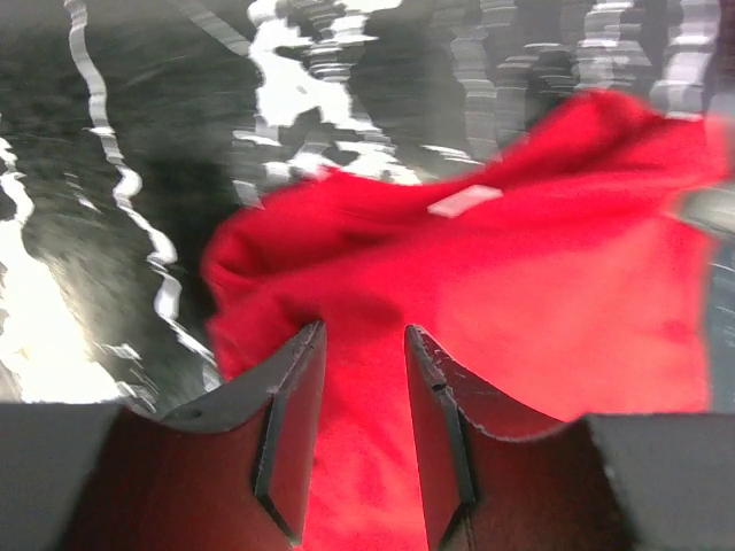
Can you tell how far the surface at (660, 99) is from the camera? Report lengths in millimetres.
245

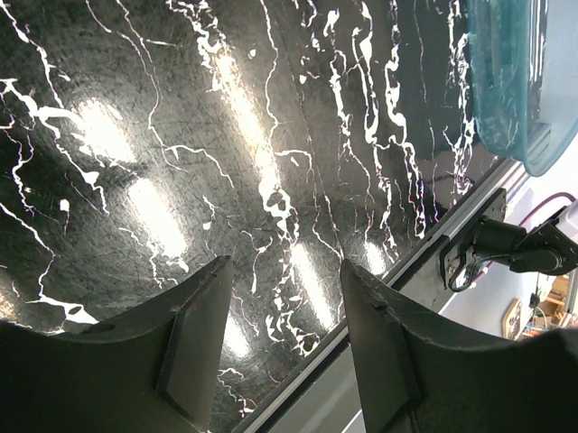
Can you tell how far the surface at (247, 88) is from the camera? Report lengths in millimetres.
249

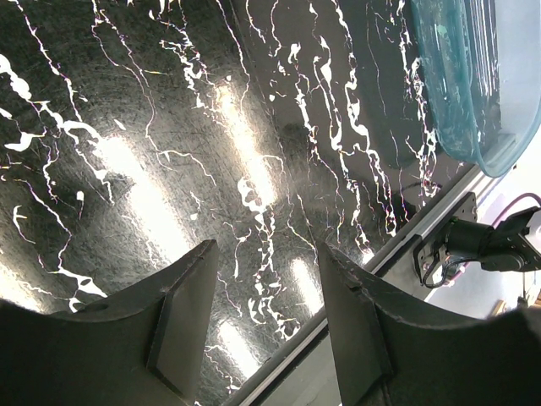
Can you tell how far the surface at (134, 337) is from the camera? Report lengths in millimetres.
60

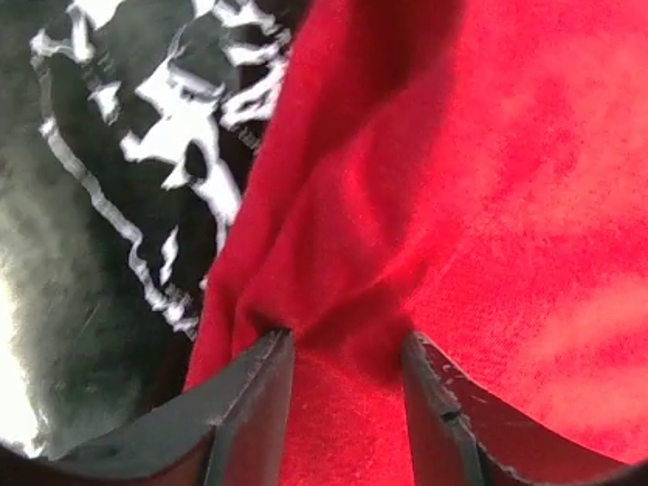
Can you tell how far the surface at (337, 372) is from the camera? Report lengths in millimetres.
154

